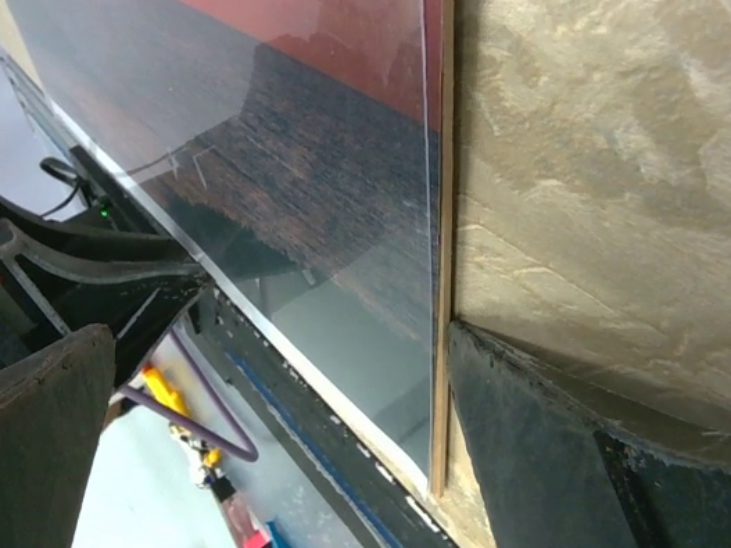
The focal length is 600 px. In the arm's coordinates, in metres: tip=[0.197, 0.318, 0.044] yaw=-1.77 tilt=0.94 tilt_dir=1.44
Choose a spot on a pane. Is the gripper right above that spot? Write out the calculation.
Pane: pixel (218, 14)
Where the gripper would land: (387, 269)
Error right in the picture ≈ -0.079 m
Error up in the picture ≈ 0.038 m
Picture right, in the arm's axes = (cos(yaw), sin(yaw)) = (cos(-1.77), sin(-1.77)) = (-0.198, -0.980)
Picture up, in the arm's axes = (-sin(yaw), cos(yaw)) = (0.980, -0.198)
Move = error right × picture right + error up × picture up = -0.079 × (-0.198, -0.980) + 0.038 × (0.980, -0.198) = (0.053, 0.070) m
Goal = tip + move = (0.197, 0.318) + (0.053, 0.070) = (0.250, 0.388) m
Length of the move = √(0.053² + 0.070²) = 0.088 m
Lined up (within 0.02 m)? 0.088 ≥ 0.02, so no
